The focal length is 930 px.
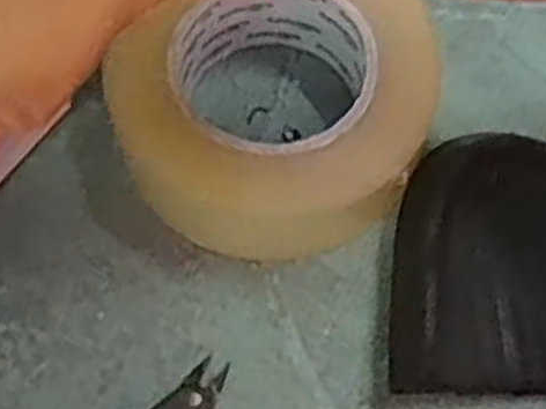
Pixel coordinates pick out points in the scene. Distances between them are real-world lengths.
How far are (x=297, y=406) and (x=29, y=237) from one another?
0.13m

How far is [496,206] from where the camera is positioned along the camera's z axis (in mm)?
371

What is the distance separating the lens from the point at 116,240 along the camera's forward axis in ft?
1.27

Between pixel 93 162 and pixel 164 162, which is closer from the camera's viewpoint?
pixel 164 162

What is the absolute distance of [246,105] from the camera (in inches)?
16.23

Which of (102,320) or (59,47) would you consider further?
(102,320)

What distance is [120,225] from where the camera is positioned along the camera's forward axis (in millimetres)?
389

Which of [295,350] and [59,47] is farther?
[295,350]

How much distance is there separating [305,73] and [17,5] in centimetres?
18.8

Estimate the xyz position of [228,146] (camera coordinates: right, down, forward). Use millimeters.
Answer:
(-17, -22, 350)

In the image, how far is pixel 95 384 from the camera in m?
0.36

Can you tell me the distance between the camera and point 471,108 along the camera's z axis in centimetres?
40.9

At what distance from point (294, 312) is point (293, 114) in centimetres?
9.0

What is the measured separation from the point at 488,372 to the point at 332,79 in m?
0.15

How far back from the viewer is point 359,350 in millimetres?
369

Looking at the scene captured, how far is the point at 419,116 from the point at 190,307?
0.12 metres

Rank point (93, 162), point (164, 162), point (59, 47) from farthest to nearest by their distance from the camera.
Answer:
point (93, 162), point (164, 162), point (59, 47)

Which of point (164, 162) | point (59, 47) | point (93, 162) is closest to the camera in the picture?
point (59, 47)

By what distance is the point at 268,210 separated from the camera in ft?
1.12

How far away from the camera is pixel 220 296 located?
0.38 m

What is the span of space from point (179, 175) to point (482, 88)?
0.15 m

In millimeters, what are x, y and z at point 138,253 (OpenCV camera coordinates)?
(-55, 20, 385)

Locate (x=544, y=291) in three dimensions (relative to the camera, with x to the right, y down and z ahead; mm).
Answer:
(106, 34, 358)
